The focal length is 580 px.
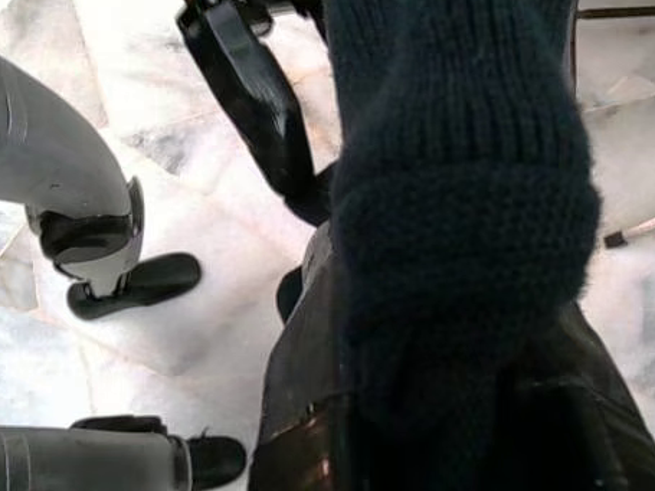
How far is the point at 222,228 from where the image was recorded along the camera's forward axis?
0.882m

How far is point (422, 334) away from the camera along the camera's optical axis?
2.19 inches

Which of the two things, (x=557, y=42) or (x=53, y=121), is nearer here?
(x=557, y=42)

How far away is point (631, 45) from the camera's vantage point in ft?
3.342

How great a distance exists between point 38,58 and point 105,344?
1.600 ft

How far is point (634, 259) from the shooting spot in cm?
88.5

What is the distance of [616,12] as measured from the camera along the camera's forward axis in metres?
0.897

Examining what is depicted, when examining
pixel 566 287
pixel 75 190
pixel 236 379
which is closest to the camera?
pixel 566 287

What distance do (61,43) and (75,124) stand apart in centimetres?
66.8

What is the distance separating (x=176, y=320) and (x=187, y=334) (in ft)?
0.088

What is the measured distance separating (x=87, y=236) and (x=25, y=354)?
1.414 feet

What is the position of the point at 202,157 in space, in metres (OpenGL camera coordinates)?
(-0.192, 0.137, -0.918)

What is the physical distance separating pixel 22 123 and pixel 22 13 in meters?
0.775

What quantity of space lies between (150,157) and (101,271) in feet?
1.104

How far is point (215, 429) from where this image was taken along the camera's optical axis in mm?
779

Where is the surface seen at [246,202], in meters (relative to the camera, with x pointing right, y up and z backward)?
(-0.122, 0.067, -0.908)

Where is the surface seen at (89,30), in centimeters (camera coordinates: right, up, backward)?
(-38.8, 35.2, -98.7)

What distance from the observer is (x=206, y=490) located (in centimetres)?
74.4

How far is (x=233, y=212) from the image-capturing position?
897mm

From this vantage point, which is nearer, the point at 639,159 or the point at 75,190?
the point at 75,190

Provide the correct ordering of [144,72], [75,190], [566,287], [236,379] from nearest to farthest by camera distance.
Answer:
[566,287] → [75,190] → [236,379] → [144,72]

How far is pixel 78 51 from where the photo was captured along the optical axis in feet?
3.192

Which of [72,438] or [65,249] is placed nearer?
[72,438]
